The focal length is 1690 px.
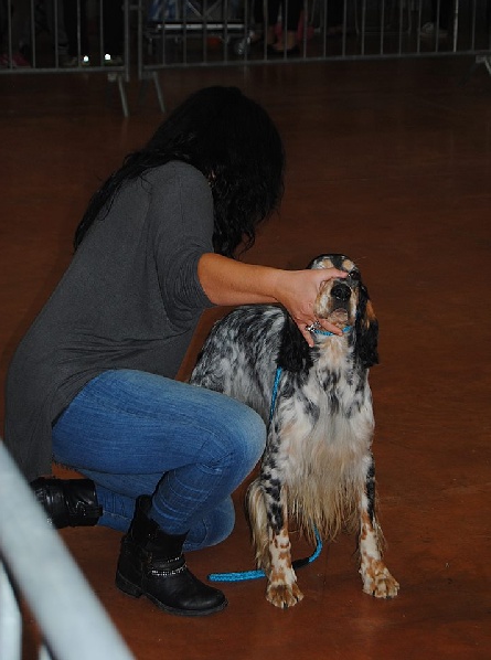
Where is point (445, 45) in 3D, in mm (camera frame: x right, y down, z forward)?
(2268, -3226, 19219)

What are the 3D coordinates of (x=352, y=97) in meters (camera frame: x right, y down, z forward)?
(0.95, -2.06, 15.02)

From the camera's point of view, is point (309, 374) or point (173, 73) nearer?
point (309, 374)

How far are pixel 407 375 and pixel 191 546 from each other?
1927 millimetres

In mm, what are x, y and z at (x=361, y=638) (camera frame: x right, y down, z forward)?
(280, 745, 4088)

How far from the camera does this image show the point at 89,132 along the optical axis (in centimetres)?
1256

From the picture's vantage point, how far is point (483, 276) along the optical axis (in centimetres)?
808

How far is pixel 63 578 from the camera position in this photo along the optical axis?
1434 mm

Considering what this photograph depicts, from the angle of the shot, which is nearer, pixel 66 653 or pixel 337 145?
pixel 66 653

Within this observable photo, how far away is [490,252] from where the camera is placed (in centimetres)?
868

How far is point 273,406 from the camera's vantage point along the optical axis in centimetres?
447

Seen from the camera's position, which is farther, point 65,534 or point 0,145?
point 0,145

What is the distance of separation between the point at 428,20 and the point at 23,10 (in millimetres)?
5612

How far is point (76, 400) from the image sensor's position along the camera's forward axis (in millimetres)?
4093

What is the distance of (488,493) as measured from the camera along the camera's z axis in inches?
202

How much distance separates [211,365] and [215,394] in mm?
1018

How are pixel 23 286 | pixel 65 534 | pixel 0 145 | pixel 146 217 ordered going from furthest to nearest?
pixel 0 145
pixel 23 286
pixel 65 534
pixel 146 217

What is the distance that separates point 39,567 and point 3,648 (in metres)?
0.17

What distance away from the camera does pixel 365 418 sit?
437 cm

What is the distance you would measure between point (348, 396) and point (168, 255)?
71 centimetres

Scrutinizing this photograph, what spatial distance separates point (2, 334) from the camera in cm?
675

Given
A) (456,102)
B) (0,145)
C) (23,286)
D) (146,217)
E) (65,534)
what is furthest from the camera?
(456,102)

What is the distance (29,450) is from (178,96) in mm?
11006
